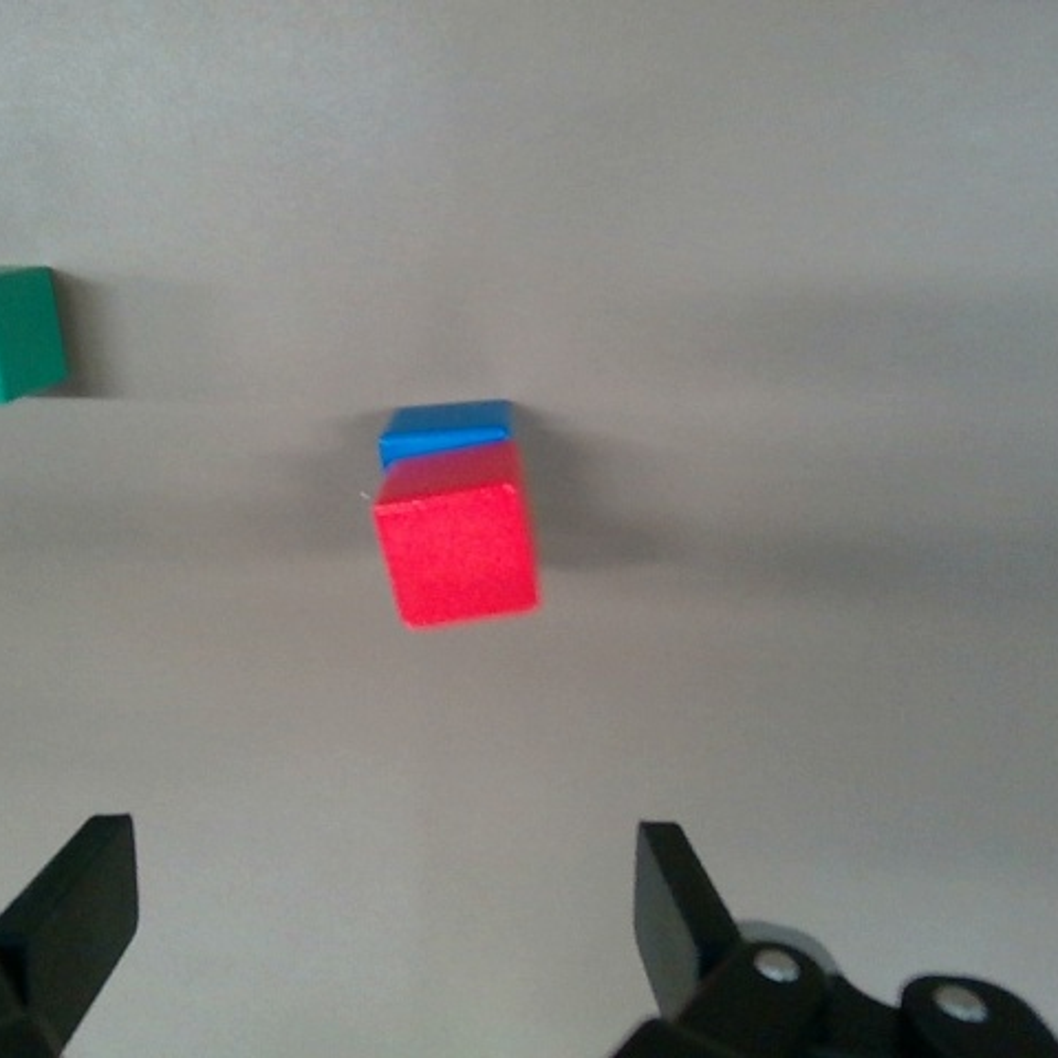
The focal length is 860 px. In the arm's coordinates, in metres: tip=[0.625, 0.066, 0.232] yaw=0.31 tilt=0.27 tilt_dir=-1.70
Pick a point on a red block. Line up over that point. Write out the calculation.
Red block: at (452, 508)
Going straight down, the gripper lands at: (458, 575)
Gap right in the picture ≈ -0.002 m
Gap up in the picture ≈ 0.024 m
Picture right, in the arm's axes = (cos(yaw), sin(yaw)) = (cos(0.31), sin(0.31)) = (0.952, 0.305)
Picture up, in the arm's axes = (-sin(yaw), cos(yaw)) = (-0.305, 0.952)
Move = gap right × picture right + gap up × picture up = -0.002 × (0.952, 0.305) + 0.024 × (-0.305, 0.952) = (-0.009, 0.022) m
Goal = tip + move = (0.625, 0.066) + (-0.009, 0.022) = (0.616, 0.088) m
Distance to move = √((-0.009)² + 0.022²) = 0.024 m
Lined up already (within 0.02 m)? 0.024 ≥ 0.02, so no
